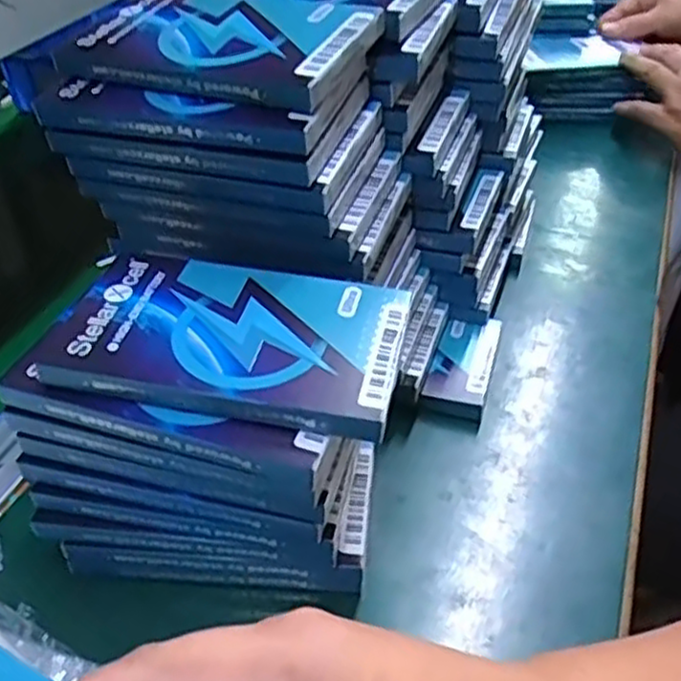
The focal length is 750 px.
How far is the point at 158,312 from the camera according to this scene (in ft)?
1.000

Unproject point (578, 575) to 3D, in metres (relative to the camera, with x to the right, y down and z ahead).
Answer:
(0.108, 0.107, 0.345)

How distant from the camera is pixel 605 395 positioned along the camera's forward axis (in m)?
0.434

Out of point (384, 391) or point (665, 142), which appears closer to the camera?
point (384, 391)

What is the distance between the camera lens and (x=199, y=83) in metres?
0.319

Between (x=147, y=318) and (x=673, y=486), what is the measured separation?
1.783ft

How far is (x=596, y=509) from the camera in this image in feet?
1.221

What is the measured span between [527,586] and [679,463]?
15.05 inches

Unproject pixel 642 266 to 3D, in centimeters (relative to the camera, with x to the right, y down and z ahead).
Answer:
(21.6, -5.3, 54.3)

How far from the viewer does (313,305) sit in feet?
1.022

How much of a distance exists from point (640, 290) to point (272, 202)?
0.297 m

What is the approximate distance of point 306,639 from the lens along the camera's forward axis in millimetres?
185

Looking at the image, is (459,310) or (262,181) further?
(459,310)

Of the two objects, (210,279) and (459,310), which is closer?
(210,279)

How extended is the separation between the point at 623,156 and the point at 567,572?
1.442 ft

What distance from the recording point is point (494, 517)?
1.213 ft

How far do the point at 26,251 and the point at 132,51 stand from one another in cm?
57.2

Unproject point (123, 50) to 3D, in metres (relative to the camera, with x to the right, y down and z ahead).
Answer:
(-0.098, -0.131, 0.337)

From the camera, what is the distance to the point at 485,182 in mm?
464

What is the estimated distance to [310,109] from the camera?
30.3 cm

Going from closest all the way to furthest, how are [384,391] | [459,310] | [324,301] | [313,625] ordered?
[313,625] < [384,391] < [324,301] < [459,310]

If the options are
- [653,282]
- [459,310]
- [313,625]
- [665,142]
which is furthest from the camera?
[665,142]

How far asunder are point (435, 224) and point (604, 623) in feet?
0.714
